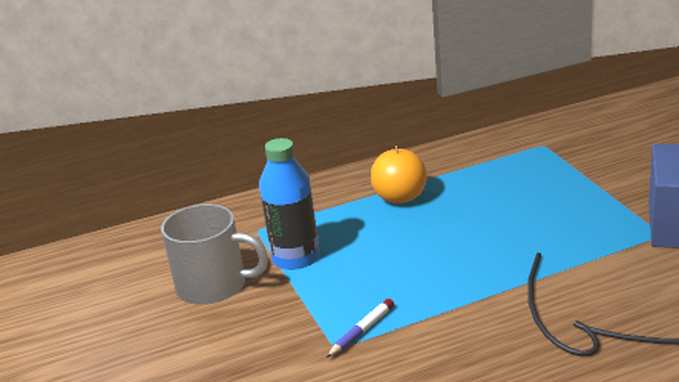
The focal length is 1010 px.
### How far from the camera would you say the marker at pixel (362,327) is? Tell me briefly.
1044 mm, roughly.

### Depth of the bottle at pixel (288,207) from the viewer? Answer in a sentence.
It's about 1125 mm away.

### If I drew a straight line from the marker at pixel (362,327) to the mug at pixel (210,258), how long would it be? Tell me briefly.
Best guess: 183 mm.

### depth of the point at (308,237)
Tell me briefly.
Roughly 1154 mm.

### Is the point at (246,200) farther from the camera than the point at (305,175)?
yes

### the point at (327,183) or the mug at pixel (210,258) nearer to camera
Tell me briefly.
The mug at pixel (210,258), I think.

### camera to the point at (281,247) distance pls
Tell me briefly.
About 1154 mm from the camera.

